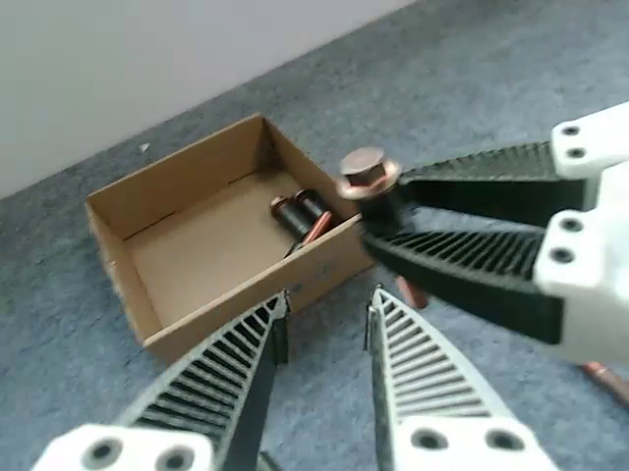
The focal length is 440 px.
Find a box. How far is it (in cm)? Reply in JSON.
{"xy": [193, 244], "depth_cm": 34.7}
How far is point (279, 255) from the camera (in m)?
0.32
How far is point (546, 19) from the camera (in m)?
0.47
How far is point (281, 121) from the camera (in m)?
0.44
